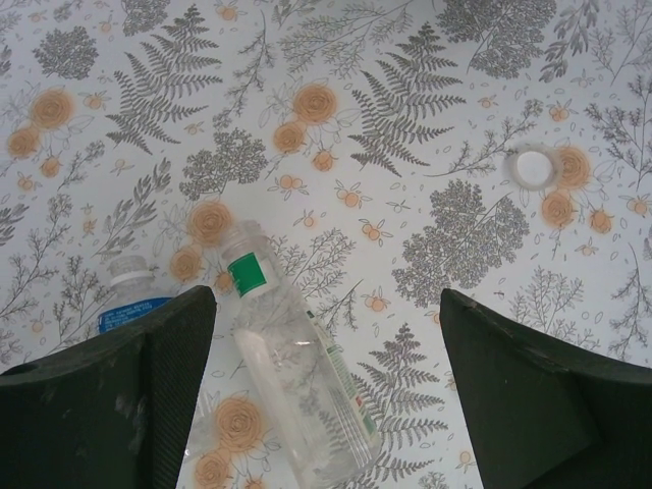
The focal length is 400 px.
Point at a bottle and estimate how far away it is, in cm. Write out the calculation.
Location: (304, 382)
Edge pixels: (249, 370), (328, 335)
Size in pixels = sqrt((328 - 249)**2 + (370 - 335)**2) = 86 px
True size ~ 7.2 cm
Depth = focal length * true size / size in pixels = 400 * 7.2 / 86 = 33.5 cm
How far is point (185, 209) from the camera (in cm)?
36.0
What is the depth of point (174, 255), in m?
0.354
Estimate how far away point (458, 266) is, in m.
0.346
